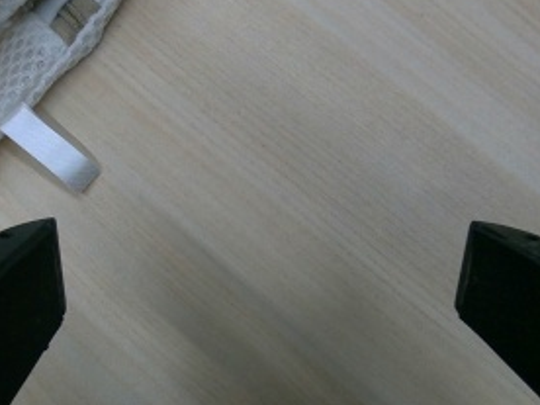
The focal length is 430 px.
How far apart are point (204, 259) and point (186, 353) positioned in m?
0.028

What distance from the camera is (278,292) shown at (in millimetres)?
129

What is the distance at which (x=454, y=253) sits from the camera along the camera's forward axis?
13.3cm

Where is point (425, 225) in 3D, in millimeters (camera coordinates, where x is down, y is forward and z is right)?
(7, 134, 46)

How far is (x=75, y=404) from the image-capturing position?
0.396 feet

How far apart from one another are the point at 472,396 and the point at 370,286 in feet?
0.139

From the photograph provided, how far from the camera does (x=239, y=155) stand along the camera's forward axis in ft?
0.435

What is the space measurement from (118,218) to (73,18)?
6.4 centimetres

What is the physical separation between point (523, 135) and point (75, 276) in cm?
14.4

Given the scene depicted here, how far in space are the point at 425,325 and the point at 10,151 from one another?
0.457ft

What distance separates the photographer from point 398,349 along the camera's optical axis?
12.9 cm

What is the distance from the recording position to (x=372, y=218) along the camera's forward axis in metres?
0.133

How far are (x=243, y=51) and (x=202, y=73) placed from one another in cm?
1.5

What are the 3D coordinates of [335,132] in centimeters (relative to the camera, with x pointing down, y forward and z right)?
(-2.2, 13.5, 2.0)

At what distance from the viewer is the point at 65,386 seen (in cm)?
12.1

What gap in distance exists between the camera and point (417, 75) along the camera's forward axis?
13.9 centimetres

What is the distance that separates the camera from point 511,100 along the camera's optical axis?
140 mm

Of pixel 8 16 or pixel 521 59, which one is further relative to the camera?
pixel 521 59

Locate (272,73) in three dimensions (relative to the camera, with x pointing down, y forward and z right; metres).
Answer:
(-0.041, 0.136, 0.001)
